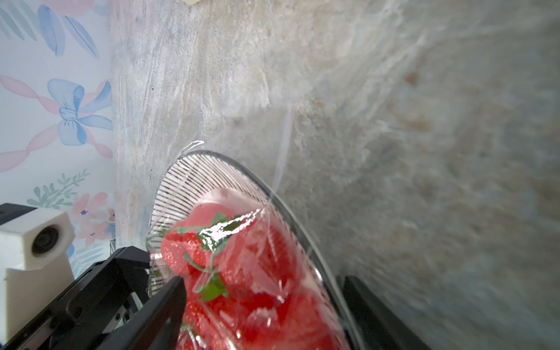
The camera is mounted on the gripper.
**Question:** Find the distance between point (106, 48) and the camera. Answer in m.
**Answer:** Looks like 0.485 metres.

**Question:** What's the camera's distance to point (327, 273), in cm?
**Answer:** Around 10.6 centimetres.

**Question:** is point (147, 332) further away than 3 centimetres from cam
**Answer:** yes

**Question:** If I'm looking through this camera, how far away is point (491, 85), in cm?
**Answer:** I'd estimate 6.4 centimetres.

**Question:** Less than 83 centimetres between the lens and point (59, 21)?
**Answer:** yes

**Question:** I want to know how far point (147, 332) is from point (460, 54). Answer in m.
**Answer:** Best guess: 0.140 metres.

